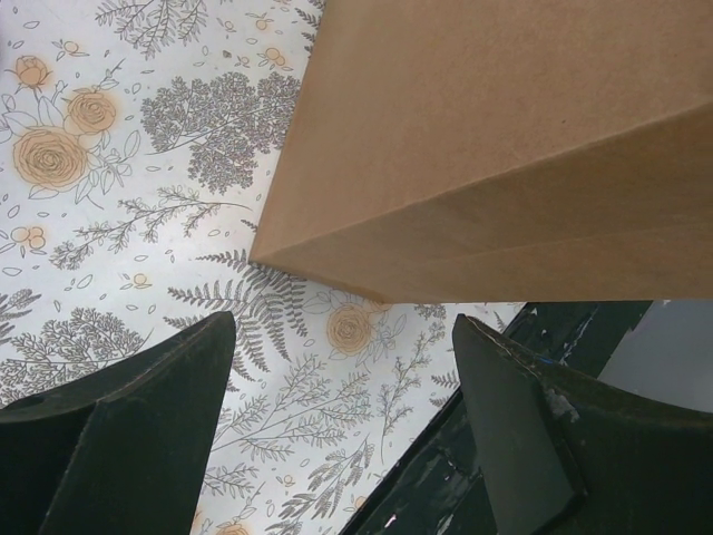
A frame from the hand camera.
What is the true 3D distance from the spot at pixel column 57, row 88 to the spot at pixel column 300, row 178? -> About 168mm.
What distance is the spot at pixel column 96, row 192 from the camera at? -> 283mm.
I'm wondering how far the spot at pixel column 555, row 268 is from the spot at pixel column 514, row 264. -> Close to 16mm.
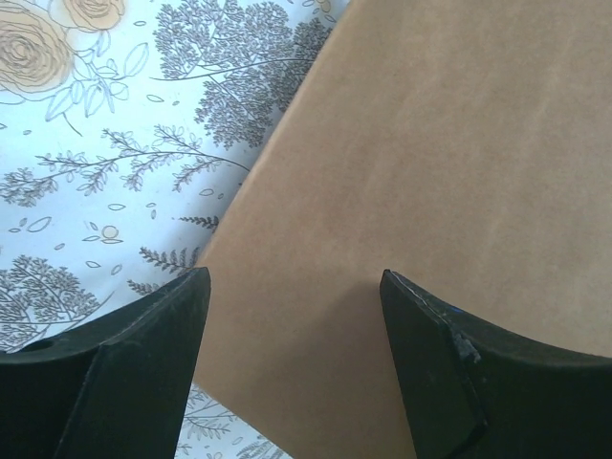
What is the true 3D distance from the spot at pixel column 246, row 349 to the spot at pixel column 368, row 115? -> About 110mm.
What distance is the spot at pixel column 87, row 52 from the camera at? -> 182mm.
I'm wondering how far the spot at pixel column 154, row 193 is from the spot at pixel column 404, row 372. -> Close to 163mm.
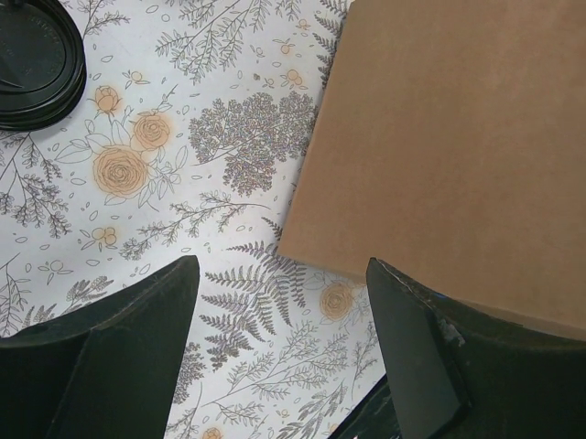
What is the true 3D distance from the spot at pixel column 330, row 349 to the spot at pixel column 96, row 162? -> About 281mm.
What distance is the spot at pixel column 96, row 162 from the camera at? -> 275mm.
I'm wondering how far the spot at pixel column 200, row 129 is from the spot at pixel column 95, row 175. -> Close to 91mm.
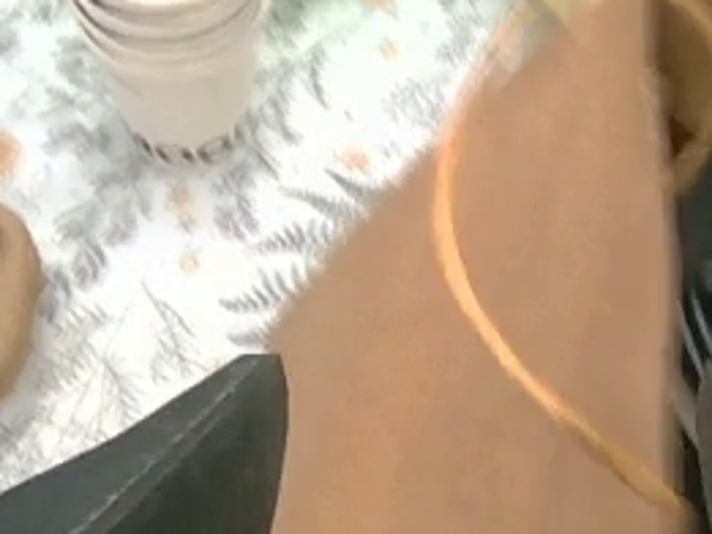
What is the true 3D distance from the spot at pixel column 211, row 211 to the spot at pixel column 23, row 527? -> About 497mm.
What distance is the spot at pixel column 235, row 91 from the camera at? -> 524mm.
I'm wondering how far the spot at pixel column 72, row 499 is from the spot at pixel column 235, row 91. -> Close to 441mm.
